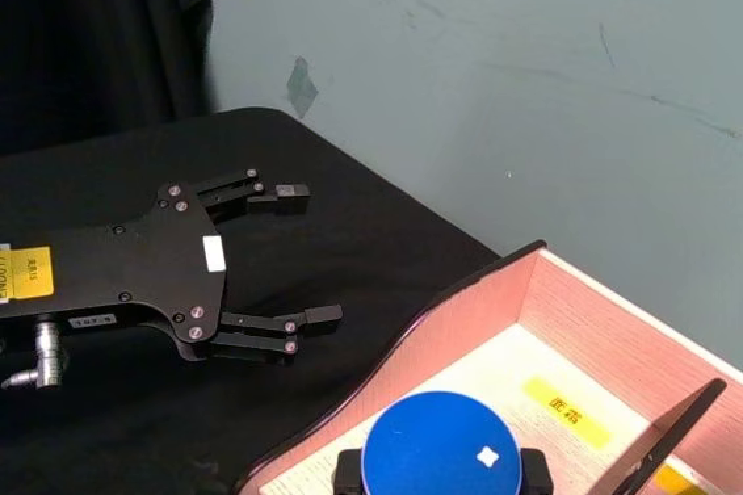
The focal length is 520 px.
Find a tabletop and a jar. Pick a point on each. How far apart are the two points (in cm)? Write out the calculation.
Tabletop: pixel (120, 426), depth: about 32.6 cm
Jar: pixel (440, 473), depth: about 15.6 cm
Difference in the image plane: about 19.7 cm
Depth difference = 32.6 - 15.6 = 17.0 cm
Total distance = sqrt(difference in the image plane^2 + depth difference^2) = sqrt(19.7^2 + 17.0^2) = 26.0 cm
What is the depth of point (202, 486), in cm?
30.2
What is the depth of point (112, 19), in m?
0.693
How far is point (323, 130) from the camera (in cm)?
65.3
